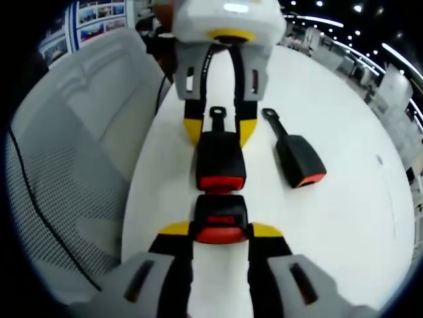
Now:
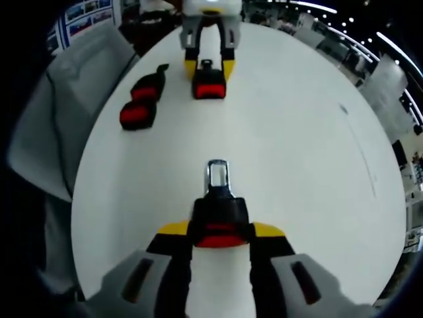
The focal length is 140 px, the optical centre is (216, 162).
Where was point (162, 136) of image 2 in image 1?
hidden
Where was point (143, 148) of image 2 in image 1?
[234, 267]
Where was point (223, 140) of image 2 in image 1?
[316, 243]
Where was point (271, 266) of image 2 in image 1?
on the gripper
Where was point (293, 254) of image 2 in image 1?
on the gripper
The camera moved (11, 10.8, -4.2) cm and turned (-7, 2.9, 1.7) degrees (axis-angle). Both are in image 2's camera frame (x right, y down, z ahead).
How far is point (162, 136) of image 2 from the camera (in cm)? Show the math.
Same point in image 1: hidden, so can't triangulate
Depth by eye ≈ 17.3 cm
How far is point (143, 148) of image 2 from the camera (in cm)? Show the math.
Same point in image 1: (234, 267)
Lens distortion: too large to triangulate
Depth by eye ≈ 16.4 cm
